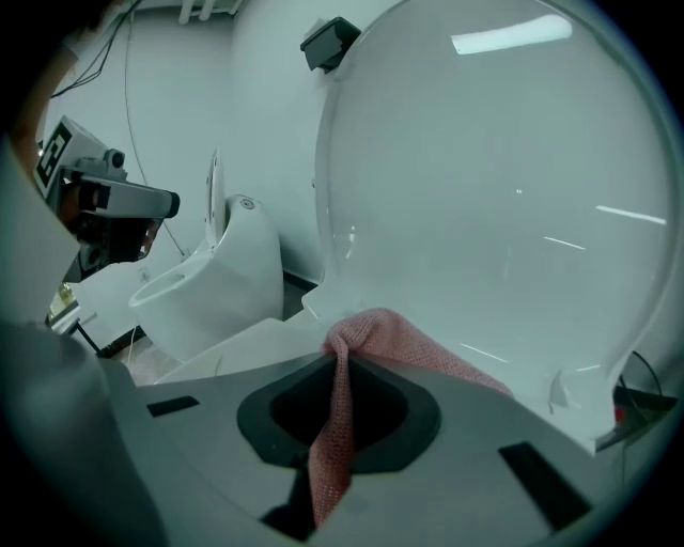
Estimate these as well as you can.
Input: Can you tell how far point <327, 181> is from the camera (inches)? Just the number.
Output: 7.2
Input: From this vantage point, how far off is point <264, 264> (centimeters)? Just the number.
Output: 58.1
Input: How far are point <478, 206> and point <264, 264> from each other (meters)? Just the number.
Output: 0.631
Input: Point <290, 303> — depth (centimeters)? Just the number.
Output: 91.2
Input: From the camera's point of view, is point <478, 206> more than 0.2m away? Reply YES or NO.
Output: NO
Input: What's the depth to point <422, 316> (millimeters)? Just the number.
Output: 148
